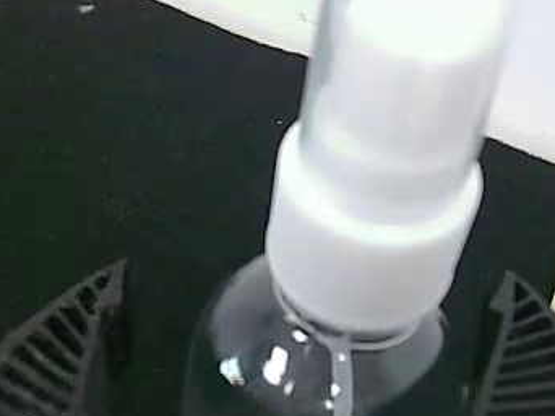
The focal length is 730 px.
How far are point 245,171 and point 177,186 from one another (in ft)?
0.091

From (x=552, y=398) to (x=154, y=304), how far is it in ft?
0.466

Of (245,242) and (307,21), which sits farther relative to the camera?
(307,21)

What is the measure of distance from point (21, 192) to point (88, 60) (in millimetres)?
86

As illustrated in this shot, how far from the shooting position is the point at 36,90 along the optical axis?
11.47 inches

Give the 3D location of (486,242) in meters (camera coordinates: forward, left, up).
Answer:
(0.263, -0.072, -0.012)

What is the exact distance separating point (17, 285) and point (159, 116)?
98 mm

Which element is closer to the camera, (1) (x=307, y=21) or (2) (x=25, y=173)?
(2) (x=25, y=173)

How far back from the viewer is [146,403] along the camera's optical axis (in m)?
0.199

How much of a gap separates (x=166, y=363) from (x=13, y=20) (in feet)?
0.646

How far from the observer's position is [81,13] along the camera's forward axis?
0.338m

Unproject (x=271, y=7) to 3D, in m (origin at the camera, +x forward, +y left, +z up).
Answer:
(0.361, 0.003, 0.099)

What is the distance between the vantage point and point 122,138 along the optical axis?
0.276 m

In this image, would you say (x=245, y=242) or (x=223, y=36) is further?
(x=223, y=36)

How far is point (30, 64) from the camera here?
0.998 ft

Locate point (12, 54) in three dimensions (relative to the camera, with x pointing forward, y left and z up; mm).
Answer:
(307, 114, 66)

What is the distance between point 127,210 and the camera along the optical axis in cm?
24.9

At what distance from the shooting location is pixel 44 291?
0.219 meters

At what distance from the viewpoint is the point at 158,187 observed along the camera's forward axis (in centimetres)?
25.9

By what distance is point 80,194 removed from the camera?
0.826 ft

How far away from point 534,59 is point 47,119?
20.0 centimetres
